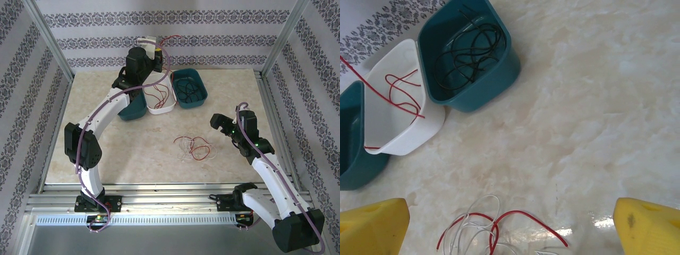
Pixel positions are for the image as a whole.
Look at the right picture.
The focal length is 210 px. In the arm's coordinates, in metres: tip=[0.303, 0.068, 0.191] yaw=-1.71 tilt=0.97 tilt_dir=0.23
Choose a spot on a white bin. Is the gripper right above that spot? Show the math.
White bin: at (420, 135)
Going straight down, the gripper lands at: (584, 217)
Gap right in the image: about -0.255 m
Gap up in the image: about 0.139 m
Image right, in the arm's axes = (cos(yaw), sin(yaw)) = (cos(-1.71), sin(-1.71)) = (-0.139, -0.990)
Image up, in the arm's axes = (-sin(yaw), cos(yaw)) = (0.990, -0.139)
Move = gap right * image right + gap up * image up = -0.255 * (-0.139, -0.990) + 0.139 * (0.990, -0.139) = (0.173, 0.233) m
New position = tip + move = (0.303, 0.068) + (0.173, 0.233) = (0.476, 0.301) m
Distance to move = sqrt(0.173^2 + 0.233^2) = 0.290 m
Lined up (within 0.02 m)? 0.290 >= 0.02, so no
